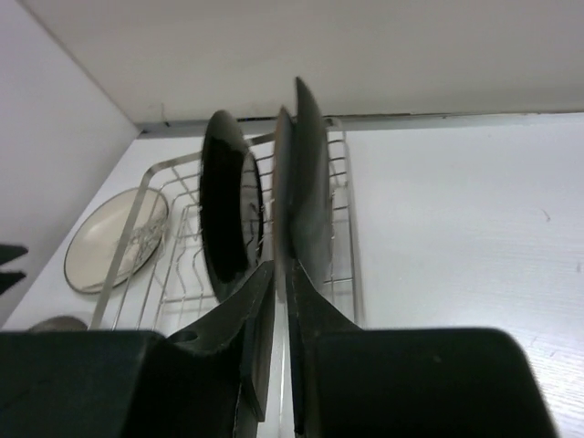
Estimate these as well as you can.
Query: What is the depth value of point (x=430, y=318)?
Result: ~0.388 metres
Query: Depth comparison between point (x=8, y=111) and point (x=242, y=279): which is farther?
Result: point (x=8, y=111)
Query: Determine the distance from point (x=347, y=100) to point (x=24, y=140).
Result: ~0.588 metres
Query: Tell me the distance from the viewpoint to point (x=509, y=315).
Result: ~0.364 metres
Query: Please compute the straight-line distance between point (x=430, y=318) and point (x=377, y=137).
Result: ~0.301 metres
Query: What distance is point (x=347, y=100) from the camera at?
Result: ~0.606 metres
